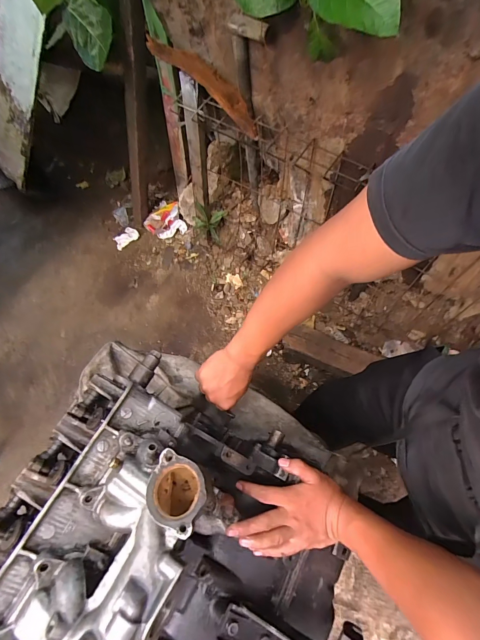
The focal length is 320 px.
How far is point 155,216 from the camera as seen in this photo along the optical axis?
149.9 centimetres

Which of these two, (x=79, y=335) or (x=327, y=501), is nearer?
(x=327, y=501)

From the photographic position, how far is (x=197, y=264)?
1.435 m

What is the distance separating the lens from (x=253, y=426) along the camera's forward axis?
66.9 cm

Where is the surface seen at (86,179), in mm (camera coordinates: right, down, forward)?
(-789, -723, 1654)

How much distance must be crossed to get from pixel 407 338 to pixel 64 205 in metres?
1.681

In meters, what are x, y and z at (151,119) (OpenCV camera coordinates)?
(-0.361, -0.815, 1.310)

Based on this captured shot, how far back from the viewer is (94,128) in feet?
5.811

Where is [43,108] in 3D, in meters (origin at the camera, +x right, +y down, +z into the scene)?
(-0.962, -1.035, 1.574)

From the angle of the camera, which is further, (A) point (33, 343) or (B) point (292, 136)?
(A) point (33, 343)

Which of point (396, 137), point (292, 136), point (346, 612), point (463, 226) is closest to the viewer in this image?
point (463, 226)

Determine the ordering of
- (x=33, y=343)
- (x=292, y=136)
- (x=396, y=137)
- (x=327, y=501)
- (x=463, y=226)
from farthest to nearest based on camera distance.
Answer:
(x=33, y=343) > (x=292, y=136) > (x=396, y=137) > (x=327, y=501) > (x=463, y=226)

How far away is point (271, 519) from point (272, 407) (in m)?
0.286

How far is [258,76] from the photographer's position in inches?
31.93

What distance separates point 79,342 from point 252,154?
96.5 centimetres

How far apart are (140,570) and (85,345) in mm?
1124

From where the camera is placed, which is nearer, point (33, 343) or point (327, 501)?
point (327, 501)

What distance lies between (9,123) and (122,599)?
5.690ft

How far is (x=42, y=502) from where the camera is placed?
389 millimetres

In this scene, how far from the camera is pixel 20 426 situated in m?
1.152

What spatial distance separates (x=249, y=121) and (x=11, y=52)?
1.020m

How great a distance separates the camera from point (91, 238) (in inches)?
61.01

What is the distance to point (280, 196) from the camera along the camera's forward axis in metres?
1.127
